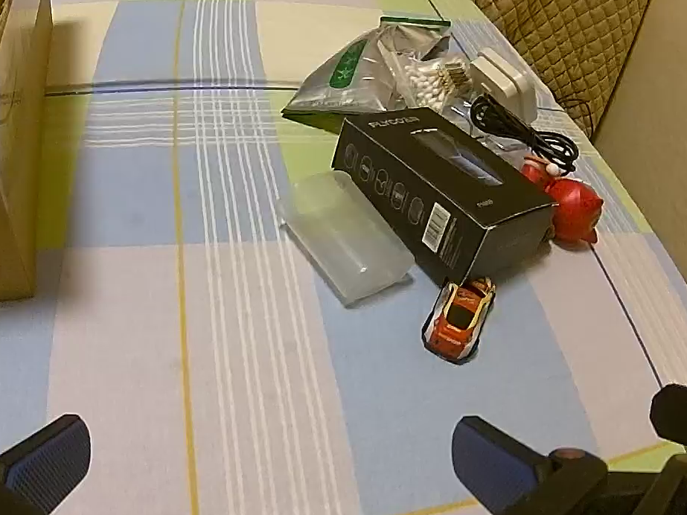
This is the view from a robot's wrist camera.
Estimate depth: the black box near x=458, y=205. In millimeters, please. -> 288 mm.
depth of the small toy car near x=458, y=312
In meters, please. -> 0.29 m.
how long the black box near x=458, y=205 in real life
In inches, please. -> 6 in.
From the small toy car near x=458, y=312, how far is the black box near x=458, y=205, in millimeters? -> 59 mm.
